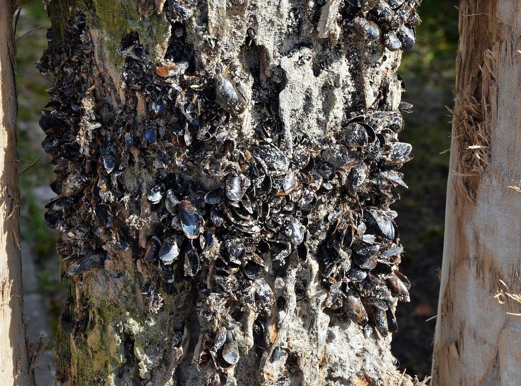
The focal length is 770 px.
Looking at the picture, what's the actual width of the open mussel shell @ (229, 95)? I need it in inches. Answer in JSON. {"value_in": 0.8}
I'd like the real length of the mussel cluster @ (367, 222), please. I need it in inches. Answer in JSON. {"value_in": 7.5}
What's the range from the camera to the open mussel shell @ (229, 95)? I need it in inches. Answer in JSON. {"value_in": 23.7}
